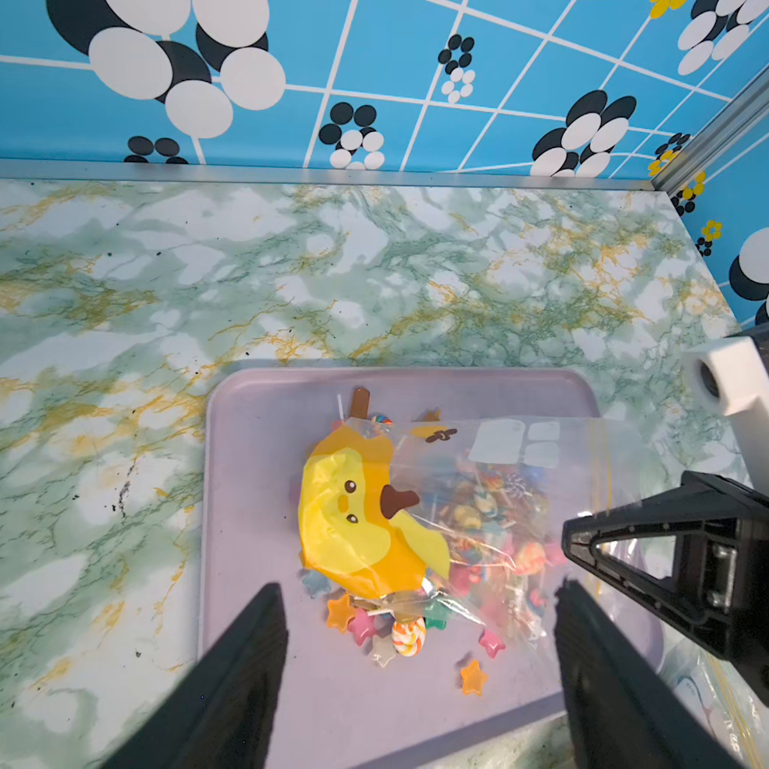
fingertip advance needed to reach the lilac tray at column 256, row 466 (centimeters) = 20.1
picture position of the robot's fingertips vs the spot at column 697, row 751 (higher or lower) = higher
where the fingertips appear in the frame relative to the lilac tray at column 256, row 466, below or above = below
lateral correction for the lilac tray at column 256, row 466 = left
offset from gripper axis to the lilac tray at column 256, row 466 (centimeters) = left 12.1, then down 13.0
